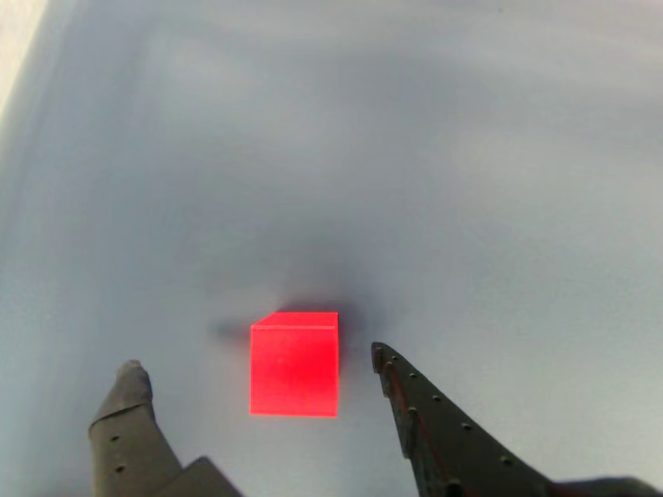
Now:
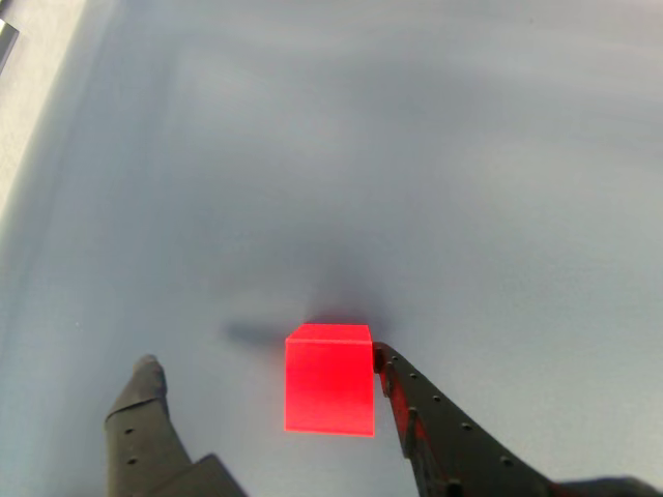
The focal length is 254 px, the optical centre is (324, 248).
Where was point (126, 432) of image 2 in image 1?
on the gripper
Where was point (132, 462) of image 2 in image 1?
on the gripper
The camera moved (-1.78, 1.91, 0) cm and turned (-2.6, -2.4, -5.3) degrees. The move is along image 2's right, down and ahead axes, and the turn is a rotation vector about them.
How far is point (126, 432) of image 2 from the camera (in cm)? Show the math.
In image 1: it moves with the camera, so can't triangulate
Depth by eye ~ 7.1 cm
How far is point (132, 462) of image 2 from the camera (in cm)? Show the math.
In image 1: it moves with the camera, so can't triangulate
Depth by eye ~ 6.3 cm
